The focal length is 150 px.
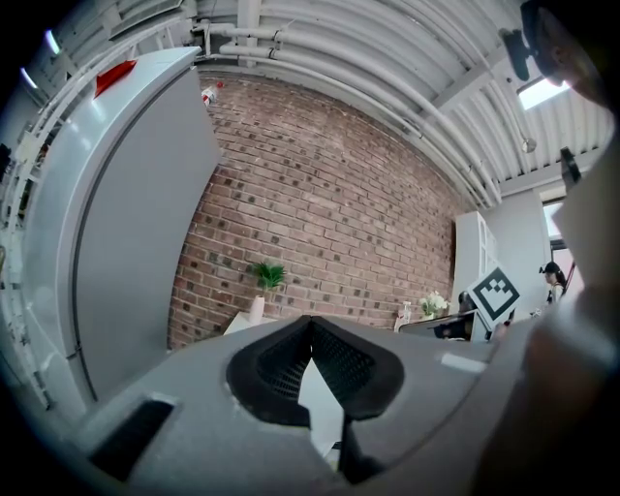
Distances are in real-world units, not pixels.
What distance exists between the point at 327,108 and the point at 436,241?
5.118 ft

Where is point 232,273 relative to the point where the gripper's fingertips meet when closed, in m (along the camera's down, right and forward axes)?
(0.096, -0.401, 0.578)

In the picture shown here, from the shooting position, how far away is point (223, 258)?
68.3 centimetres

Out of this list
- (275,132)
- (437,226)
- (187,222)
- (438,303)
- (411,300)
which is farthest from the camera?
(437,226)

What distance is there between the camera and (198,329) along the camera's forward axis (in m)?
0.60

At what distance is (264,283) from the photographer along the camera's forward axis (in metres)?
0.63

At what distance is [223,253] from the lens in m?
0.69

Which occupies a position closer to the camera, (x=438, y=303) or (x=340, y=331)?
(x=340, y=331)

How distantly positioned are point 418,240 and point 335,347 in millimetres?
1345

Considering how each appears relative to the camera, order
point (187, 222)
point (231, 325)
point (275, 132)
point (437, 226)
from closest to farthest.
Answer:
point (231, 325)
point (187, 222)
point (275, 132)
point (437, 226)

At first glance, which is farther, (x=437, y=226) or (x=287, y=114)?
(x=437, y=226)

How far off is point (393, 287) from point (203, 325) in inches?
47.71

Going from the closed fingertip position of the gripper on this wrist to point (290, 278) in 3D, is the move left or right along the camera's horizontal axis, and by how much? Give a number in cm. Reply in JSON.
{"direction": "left", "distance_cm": 11.5}

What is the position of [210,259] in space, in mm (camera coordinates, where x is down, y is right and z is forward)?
(76, -509, 665)

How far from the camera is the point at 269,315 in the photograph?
0.71m

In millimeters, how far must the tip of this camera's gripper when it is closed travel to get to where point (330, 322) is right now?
17

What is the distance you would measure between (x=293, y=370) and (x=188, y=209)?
30.03 inches

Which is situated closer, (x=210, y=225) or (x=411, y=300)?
(x=210, y=225)

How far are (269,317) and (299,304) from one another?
17.4 centimetres

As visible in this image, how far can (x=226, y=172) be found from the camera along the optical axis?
28.61 inches

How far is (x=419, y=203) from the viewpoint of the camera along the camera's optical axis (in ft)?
3.71

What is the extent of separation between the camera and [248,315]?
0.66 meters

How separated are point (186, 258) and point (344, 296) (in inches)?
35.70

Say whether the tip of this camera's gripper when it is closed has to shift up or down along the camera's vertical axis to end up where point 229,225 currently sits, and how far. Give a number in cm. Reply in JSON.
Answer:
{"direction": "up", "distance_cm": 15.4}

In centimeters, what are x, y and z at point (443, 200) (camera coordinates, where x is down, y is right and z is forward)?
(-50.1, 149.8, 127.8)

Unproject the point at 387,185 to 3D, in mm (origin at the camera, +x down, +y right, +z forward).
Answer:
(-467, 615, 1035)

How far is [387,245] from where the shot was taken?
0.96 meters
